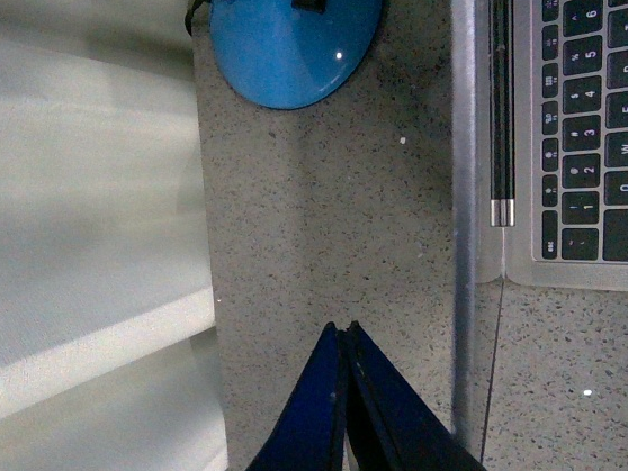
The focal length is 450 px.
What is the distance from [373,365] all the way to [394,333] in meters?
0.229

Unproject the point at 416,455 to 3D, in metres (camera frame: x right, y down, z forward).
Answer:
(0.015, 0.031, 0.064)

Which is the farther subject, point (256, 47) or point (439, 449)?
point (256, 47)

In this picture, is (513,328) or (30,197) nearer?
(513,328)

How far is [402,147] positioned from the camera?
286mm

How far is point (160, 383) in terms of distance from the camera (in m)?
0.368

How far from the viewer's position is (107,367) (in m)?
0.305

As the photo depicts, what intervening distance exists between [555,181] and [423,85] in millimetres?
93

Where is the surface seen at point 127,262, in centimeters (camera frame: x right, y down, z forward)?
(-14.3, 2.1, 33.8)

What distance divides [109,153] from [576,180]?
303 millimetres

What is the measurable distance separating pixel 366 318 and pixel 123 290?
176 millimetres

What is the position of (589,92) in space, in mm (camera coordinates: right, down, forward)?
(135, -70, 225)

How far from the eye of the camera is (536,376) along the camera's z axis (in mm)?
259

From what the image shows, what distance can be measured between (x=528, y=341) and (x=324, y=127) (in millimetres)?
186

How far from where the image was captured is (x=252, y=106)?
34.5 centimetres

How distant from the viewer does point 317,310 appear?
33.5 centimetres

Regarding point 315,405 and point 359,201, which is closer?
point 315,405

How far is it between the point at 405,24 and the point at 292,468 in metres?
0.275

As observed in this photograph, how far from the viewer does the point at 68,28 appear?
1.087ft

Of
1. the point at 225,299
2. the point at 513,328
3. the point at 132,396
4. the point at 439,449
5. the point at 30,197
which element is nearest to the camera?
the point at 439,449

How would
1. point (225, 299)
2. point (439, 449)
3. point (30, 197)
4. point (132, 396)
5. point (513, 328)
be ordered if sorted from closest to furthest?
point (439, 449)
point (513, 328)
point (30, 197)
point (132, 396)
point (225, 299)

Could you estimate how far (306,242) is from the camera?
0.333 m

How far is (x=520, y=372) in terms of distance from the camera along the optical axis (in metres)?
0.263
